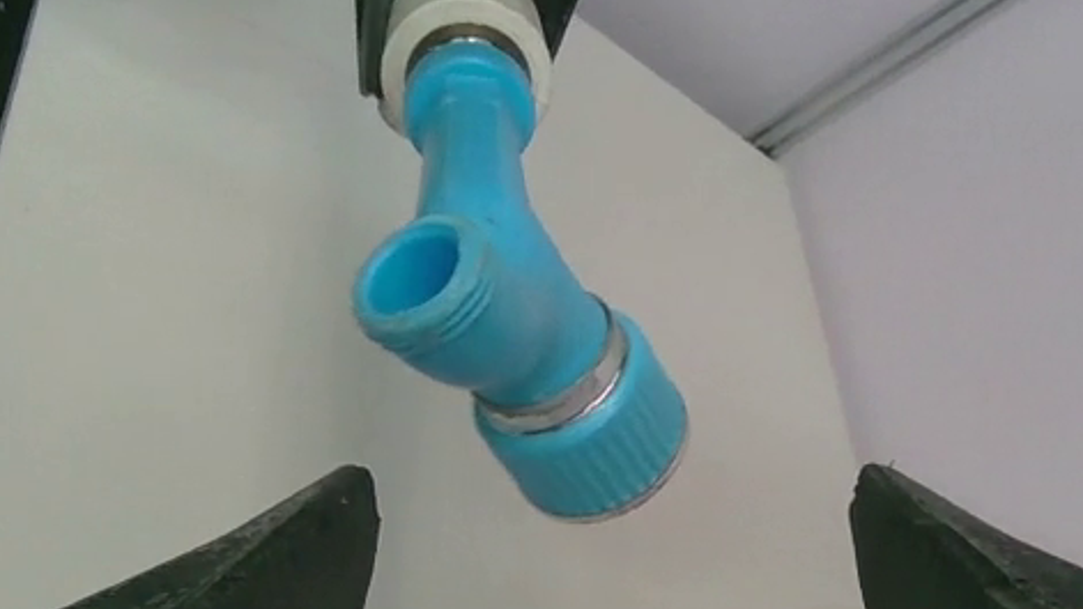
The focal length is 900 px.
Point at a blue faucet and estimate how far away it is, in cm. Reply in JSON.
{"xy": [470, 295], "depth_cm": 12.8}
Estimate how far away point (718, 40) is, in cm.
91.9
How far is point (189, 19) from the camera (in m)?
0.471
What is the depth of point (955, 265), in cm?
84.7
